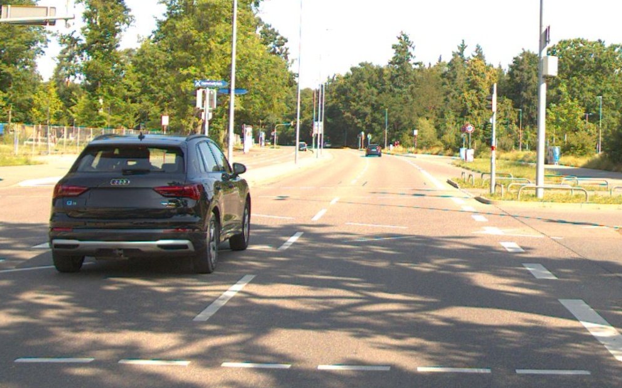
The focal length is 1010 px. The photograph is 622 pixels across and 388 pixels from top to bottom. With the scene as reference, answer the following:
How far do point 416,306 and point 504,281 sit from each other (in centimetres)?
207

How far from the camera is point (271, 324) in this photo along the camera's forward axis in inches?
339

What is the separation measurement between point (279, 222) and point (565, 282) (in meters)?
9.31

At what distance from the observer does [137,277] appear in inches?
463

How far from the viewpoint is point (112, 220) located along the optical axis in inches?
426

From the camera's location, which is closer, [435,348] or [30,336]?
[435,348]

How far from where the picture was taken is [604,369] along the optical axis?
6.95m

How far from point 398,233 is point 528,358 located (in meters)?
10.3

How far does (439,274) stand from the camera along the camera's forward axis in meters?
12.0

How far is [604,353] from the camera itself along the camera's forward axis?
7447 millimetres

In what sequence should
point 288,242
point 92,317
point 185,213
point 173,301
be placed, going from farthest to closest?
point 288,242 > point 185,213 > point 173,301 > point 92,317

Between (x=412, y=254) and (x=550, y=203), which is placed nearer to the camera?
(x=412, y=254)

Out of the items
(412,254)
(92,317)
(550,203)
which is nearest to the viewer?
(92,317)

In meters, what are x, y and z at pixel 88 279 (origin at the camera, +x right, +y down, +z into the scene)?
(-2.40, 0.88, 11.48)

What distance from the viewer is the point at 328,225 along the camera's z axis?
1910cm

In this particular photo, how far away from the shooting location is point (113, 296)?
10203 millimetres

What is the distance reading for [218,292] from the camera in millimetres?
10473

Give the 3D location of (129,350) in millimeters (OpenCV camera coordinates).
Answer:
(-1279, 1058, 7522)

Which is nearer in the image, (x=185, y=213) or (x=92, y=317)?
(x=92, y=317)

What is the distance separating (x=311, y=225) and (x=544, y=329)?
10.7 meters

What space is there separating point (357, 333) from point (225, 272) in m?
4.08

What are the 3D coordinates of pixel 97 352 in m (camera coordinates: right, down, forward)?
(-1.50, 1.06, 7.48)

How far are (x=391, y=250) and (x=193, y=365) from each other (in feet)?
25.2
